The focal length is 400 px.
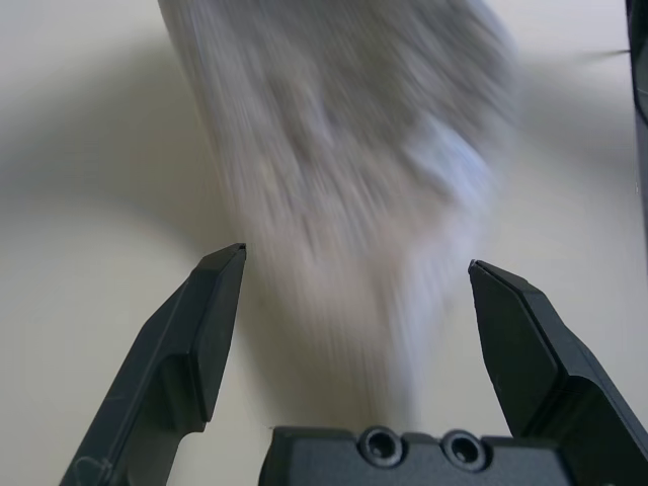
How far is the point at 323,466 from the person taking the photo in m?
0.055

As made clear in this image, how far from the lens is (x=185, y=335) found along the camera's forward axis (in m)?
0.082

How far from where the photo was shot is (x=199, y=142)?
0.294 metres

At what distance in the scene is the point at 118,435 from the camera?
0.063 meters

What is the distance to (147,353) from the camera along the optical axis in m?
0.077
